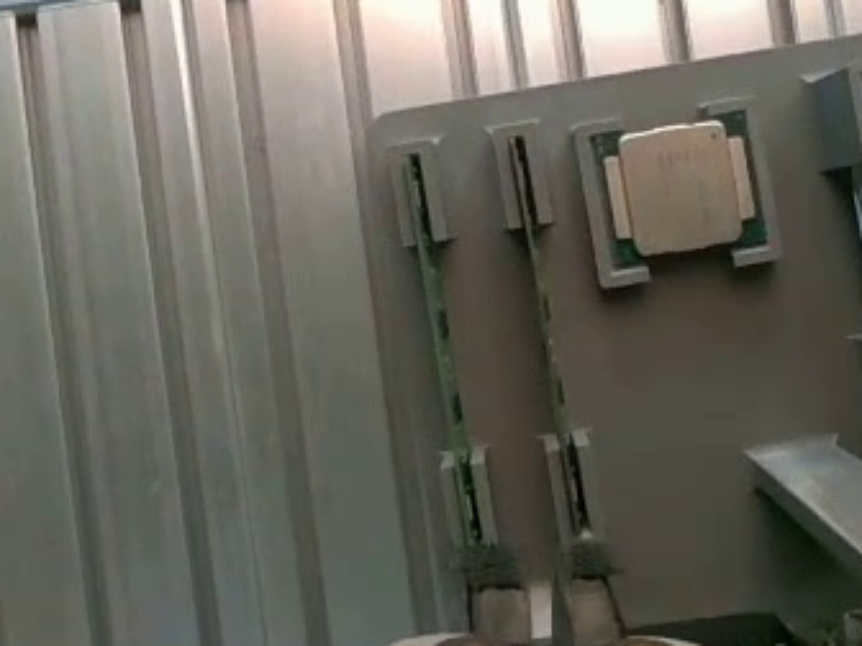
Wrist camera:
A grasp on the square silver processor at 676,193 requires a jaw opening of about 4.7 cm.
